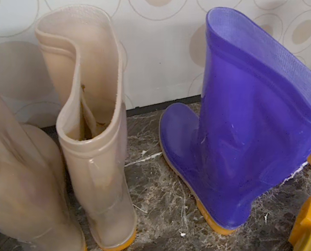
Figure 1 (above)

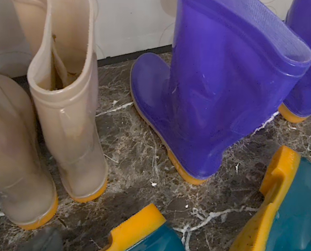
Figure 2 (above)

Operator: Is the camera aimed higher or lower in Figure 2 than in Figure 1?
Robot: lower
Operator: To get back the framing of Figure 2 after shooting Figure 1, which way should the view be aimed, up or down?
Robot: down
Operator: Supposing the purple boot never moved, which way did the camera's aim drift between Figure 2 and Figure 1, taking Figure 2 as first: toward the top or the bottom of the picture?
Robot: the top
